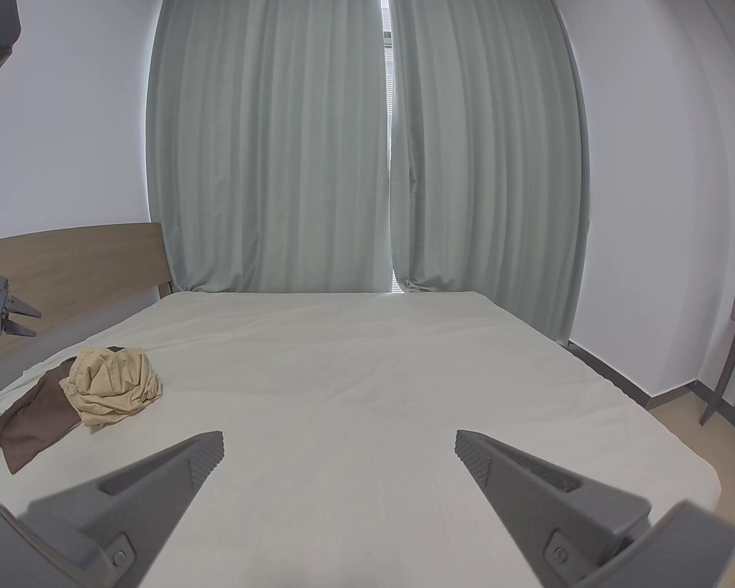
[INFO] farther of pixel [259, 514] and pixel [164, 171]: Pixel [164, 171].
[INFO] depth of pixel [337, 387]: 56.5 cm.
[INFO] pixel [369, 175] range from camera: 130.3 cm.
[INFO] camera-to-pixel [388, 423] distance: 45.4 cm.
